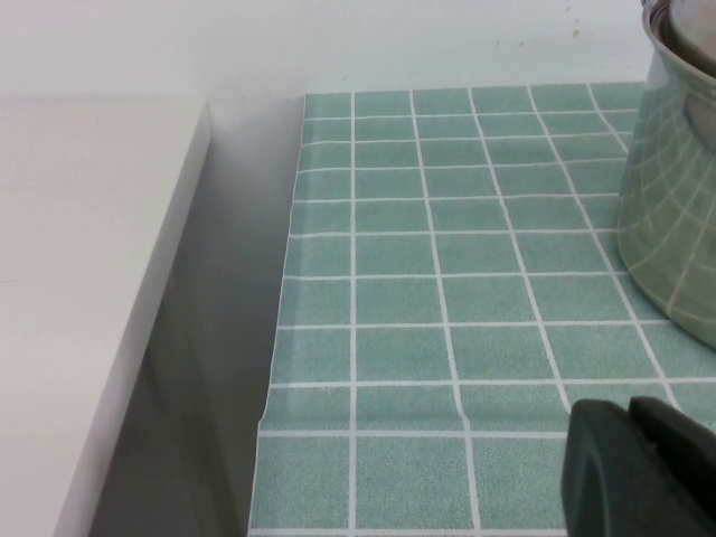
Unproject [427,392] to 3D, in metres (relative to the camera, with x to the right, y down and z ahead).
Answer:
(0.035, 0.053, 0.316)

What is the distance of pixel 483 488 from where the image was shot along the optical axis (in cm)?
27.6

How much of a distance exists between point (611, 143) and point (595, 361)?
226mm

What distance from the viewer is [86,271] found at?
0.407 meters

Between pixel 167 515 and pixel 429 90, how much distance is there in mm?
606

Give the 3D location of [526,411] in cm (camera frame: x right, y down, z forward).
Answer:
(7.8, 6.0, 30.6)

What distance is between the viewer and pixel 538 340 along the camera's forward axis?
341mm

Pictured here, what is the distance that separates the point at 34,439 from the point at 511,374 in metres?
0.224

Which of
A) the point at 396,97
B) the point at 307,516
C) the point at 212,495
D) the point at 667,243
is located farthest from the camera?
the point at 212,495

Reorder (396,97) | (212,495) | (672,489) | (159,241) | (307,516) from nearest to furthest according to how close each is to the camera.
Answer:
(672,489) → (307,516) → (159,241) → (396,97) → (212,495)

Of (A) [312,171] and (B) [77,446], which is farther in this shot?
(A) [312,171]

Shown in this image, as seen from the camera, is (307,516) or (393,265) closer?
(307,516)

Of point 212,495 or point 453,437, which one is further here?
point 212,495

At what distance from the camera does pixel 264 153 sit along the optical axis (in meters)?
0.610

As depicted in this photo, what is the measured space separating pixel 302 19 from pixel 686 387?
0.390 m

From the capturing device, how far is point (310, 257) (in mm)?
398

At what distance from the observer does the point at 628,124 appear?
516mm

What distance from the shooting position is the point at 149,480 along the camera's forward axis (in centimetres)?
79.7

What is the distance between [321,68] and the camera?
561 mm

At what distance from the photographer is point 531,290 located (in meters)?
0.371

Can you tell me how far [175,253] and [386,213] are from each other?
149 mm

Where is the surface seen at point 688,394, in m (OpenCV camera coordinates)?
(0.153, 0.053, 0.312)

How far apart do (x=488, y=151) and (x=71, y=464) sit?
0.339 meters
